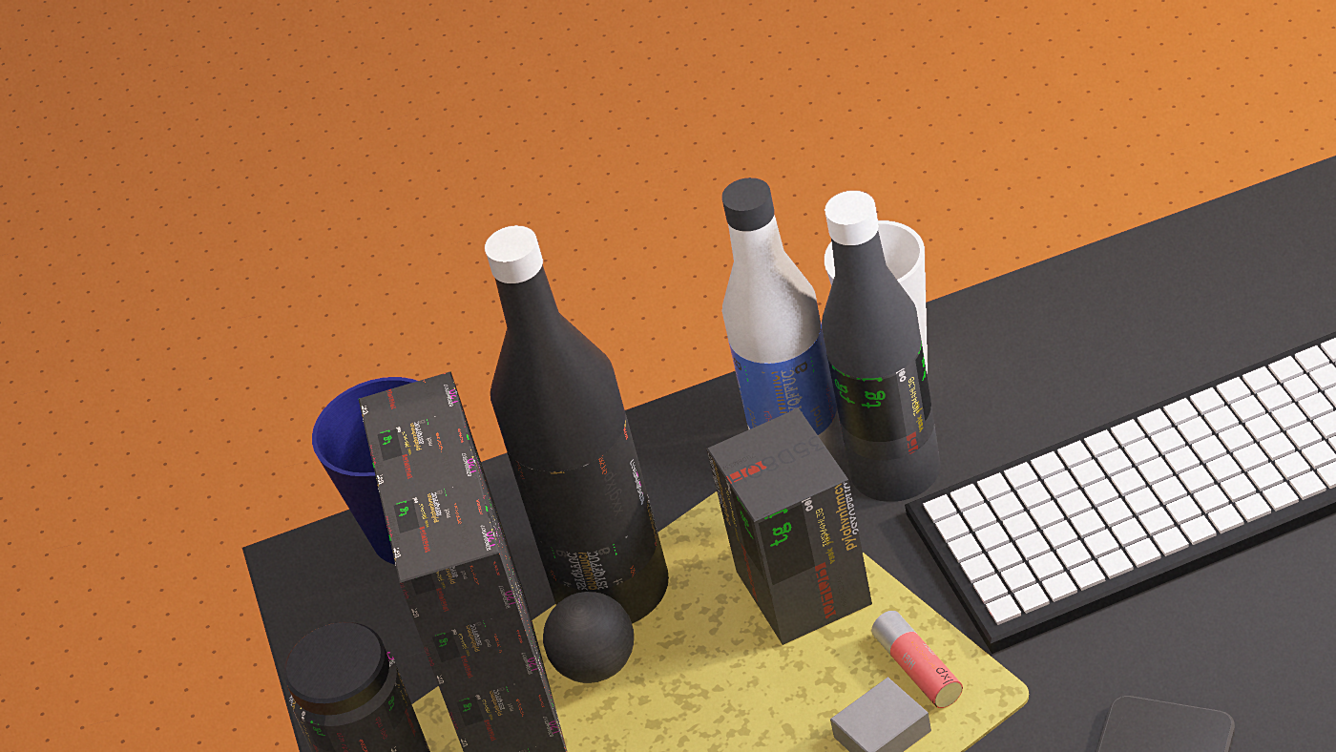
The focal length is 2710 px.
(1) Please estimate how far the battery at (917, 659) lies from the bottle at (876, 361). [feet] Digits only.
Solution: 0.6
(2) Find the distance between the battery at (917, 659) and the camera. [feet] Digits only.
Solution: 5.4
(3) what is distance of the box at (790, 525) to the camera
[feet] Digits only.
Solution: 5.3
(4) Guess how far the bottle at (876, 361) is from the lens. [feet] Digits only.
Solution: 5.5
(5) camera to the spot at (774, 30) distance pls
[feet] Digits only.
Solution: 10.3
